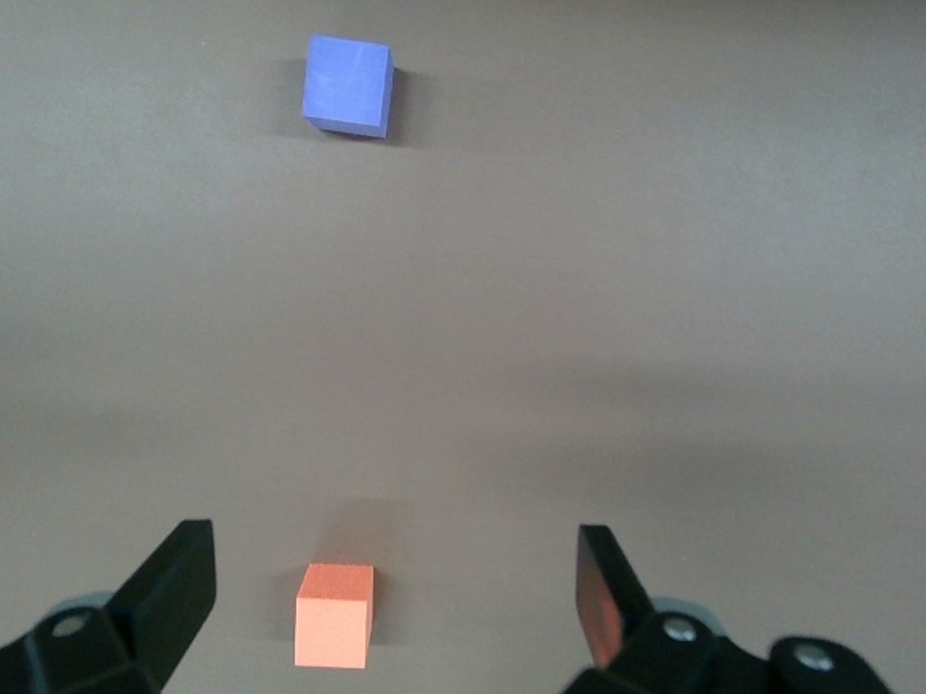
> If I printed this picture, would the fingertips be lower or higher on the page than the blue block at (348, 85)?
lower
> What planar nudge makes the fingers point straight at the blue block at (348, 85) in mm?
left 57 millimeters, up 193 millimeters
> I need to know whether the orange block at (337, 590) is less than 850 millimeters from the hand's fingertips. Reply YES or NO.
YES
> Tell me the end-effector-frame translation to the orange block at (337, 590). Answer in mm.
left 79 millimeters, down 228 millimeters, forward 355 millimeters
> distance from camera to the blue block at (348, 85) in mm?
roughly 465 millimeters
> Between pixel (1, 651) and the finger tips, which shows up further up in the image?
the finger tips
